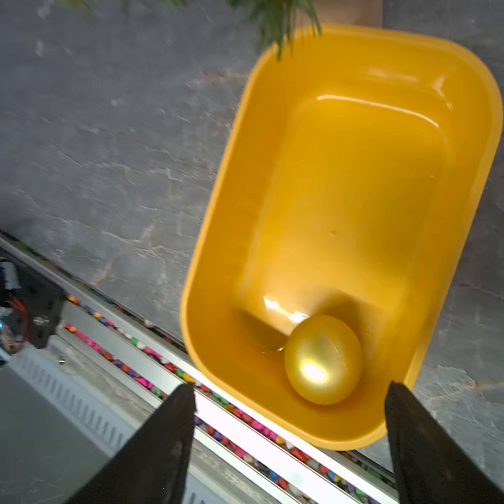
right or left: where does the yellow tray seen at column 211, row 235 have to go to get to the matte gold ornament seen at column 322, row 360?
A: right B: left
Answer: A: right
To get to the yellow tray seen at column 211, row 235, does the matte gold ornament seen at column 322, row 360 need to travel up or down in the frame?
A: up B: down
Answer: A: up
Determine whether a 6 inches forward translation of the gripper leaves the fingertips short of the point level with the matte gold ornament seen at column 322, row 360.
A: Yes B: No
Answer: B: No
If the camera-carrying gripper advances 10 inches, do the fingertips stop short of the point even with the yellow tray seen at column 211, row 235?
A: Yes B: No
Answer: B: No
